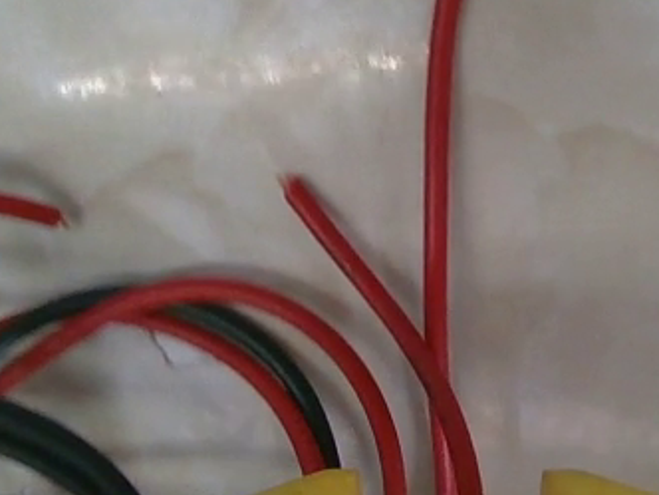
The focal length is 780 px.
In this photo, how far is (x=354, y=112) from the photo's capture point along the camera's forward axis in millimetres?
105

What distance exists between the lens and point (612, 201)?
9.7 cm

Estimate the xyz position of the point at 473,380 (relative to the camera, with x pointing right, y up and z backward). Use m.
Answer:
(0.021, -0.019, -0.111)

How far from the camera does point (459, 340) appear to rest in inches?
4.33

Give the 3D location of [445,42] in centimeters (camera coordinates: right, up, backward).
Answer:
(1.5, 2.6, -9.7)

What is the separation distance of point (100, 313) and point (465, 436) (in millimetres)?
57

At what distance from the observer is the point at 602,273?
0.101 meters

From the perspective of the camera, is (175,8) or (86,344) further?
(86,344)

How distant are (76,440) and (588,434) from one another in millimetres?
73

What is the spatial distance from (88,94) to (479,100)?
2.21 inches

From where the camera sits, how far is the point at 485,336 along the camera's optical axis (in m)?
0.109

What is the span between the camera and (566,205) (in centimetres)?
9.9

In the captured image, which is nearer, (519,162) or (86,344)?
(519,162)

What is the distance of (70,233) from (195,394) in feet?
0.101

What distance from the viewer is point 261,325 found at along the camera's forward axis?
4.70 inches

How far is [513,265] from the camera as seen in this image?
0.104 m

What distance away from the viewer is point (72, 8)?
11.3 centimetres

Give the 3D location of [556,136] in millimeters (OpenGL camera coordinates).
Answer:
(29, 14, -97)

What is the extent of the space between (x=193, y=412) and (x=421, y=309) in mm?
42

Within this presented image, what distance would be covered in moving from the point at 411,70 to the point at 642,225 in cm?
3.6
